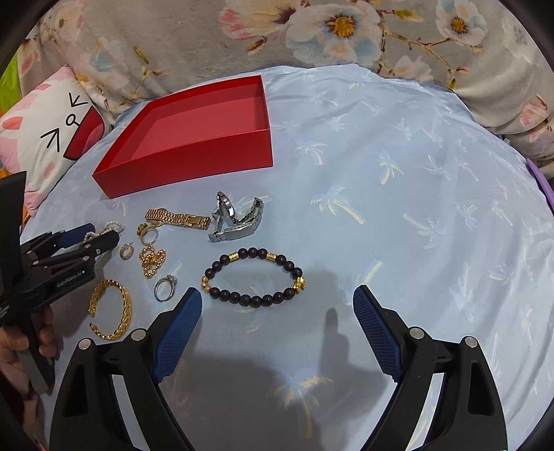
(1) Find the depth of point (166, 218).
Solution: About 19.7 centimeters from the camera.
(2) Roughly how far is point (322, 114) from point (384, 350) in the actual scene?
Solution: I get 33.6 centimeters.
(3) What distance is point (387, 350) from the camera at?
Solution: 6.9 centimeters.
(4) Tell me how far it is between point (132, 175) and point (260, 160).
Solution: Somewhere around 16.0 centimeters.
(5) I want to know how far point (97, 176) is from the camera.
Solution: The camera is 19.8 centimeters from point (97, 176).
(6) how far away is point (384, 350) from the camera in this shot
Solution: Looks like 7.1 centimeters.
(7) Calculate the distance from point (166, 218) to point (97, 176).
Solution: Somewhere around 13.5 centimeters.
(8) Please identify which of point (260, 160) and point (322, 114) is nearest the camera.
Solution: Point (260, 160) is closer.
